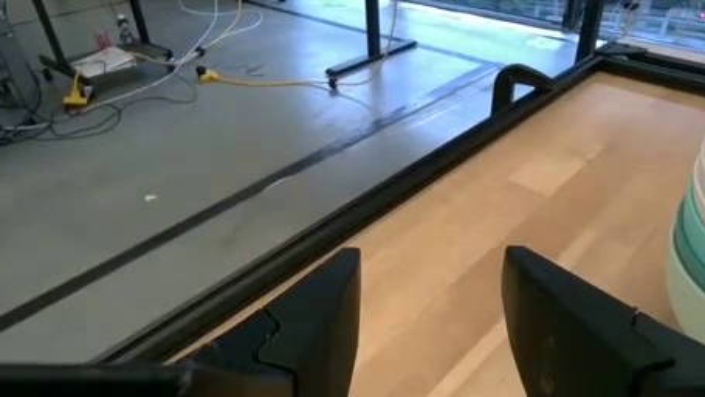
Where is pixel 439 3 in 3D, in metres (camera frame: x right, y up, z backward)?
(0.725, 1.621, -4.089)

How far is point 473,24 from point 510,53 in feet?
2.193

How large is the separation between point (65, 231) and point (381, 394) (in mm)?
2038

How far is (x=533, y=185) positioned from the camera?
49.2cm

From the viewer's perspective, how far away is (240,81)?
10.322 feet

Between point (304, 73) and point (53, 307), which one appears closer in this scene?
point (53, 307)

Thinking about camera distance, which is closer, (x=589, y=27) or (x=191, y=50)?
(x=589, y=27)

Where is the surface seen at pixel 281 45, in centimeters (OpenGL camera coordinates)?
(-51.0, 110.7, -364.9)

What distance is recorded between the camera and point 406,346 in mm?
349

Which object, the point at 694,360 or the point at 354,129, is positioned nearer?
the point at 694,360

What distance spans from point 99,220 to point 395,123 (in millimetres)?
1410

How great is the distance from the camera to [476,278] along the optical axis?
0.397 m

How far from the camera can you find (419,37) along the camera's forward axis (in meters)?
3.617

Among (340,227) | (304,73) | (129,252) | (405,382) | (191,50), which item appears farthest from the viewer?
(191,50)

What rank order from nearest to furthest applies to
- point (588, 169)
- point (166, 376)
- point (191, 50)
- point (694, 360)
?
point (166, 376) → point (694, 360) → point (588, 169) → point (191, 50)

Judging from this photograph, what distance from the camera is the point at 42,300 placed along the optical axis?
1717 millimetres

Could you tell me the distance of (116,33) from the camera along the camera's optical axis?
3828 mm

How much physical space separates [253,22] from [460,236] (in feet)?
13.357

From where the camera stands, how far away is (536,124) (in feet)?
1.953

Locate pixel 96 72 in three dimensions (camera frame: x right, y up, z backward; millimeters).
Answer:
(-1518, 755, -3071)

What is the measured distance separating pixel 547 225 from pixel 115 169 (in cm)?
231.8

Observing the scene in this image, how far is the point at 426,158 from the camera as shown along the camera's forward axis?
0.514 metres

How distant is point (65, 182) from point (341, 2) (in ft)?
9.903
